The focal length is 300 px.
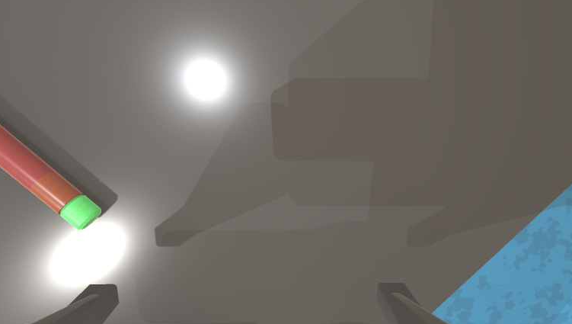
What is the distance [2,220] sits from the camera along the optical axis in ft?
0.37

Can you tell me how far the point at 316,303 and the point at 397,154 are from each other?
0.07 metres

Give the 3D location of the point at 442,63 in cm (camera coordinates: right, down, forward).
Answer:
(5.4, -3.4, 10.6)

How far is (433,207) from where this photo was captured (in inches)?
4.58

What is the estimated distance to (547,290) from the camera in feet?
0.41

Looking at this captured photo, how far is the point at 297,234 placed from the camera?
0.12 meters

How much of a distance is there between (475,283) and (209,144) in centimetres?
12.0

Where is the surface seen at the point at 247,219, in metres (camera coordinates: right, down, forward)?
(-0.015, 0.022, 0.115)

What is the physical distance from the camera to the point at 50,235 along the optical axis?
0.12 metres

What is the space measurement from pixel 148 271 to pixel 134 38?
0.287 feet

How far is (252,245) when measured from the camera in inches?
4.63

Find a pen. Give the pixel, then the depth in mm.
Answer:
[23,164], 100 mm

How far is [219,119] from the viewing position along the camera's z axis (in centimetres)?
10.8

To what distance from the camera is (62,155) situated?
0.11m

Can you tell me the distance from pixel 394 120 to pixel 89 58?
0.11 meters
